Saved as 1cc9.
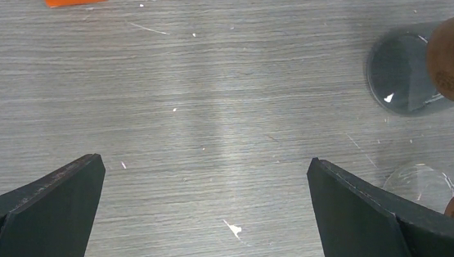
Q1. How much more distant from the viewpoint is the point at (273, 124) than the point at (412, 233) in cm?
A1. Just about 26.7 cm.

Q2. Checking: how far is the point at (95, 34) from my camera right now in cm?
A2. Maybe 31.8 cm.

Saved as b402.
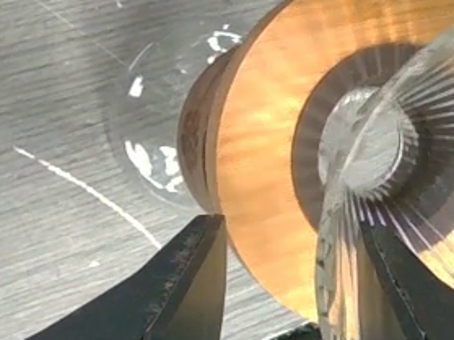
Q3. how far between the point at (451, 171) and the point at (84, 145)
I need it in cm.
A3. ~17.3 cm

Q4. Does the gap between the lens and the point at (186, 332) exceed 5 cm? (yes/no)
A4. yes

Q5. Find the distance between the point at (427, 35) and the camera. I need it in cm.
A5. The camera is 18.5 cm from the point at (427, 35).

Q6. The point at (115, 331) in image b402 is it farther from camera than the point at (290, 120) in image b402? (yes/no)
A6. no

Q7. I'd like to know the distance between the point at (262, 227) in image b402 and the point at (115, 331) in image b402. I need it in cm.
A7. It comes to 9.2 cm.

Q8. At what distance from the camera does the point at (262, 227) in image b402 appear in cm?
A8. About 17.7 cm from the camera.

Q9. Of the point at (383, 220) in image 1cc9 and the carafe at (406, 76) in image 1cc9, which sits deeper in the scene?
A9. That would be the carafe at (406, 76) in image 1cc9.

